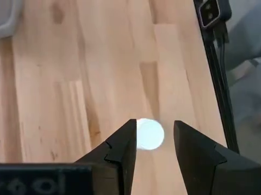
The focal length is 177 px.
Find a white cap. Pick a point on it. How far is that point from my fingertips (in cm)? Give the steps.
Where the fingertips would meet: at (157, 129), depth ≈ 11.0 cm
White cap: at (148, 134), depth ≈ 22.2 cm
Ahead = object depth - fingertip depth = 22.2 - 11.0 = 11.2 cm
Right of the fingertips ≈ -0.1 cm
Down from the fingertips ≈ 2.6 cm
Straight-line distance = √(ahead² + right² + down²) = √(11.2² + (-0.1)² + 2.6²) = 11.5 cm
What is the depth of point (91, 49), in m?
0.292
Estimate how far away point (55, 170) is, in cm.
3.4
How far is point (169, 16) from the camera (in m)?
0.346
